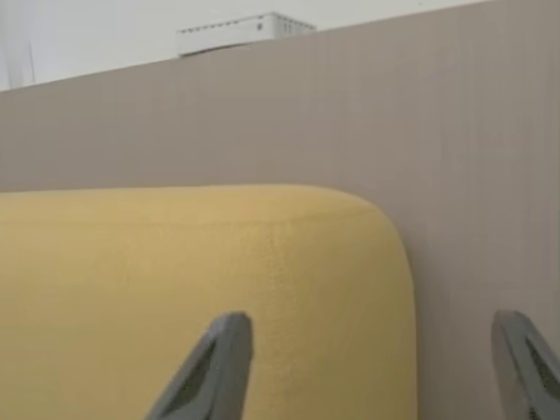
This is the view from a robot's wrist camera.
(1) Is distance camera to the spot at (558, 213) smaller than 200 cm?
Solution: yes
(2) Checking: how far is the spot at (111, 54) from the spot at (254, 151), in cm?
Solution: about 74.4 cm
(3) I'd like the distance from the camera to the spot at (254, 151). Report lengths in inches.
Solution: about 38.2 in
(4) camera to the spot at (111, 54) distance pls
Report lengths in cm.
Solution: about 156.3 cm
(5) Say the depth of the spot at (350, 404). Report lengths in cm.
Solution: about 64.9 cm
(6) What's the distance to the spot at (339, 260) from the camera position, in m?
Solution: about 0.659 m
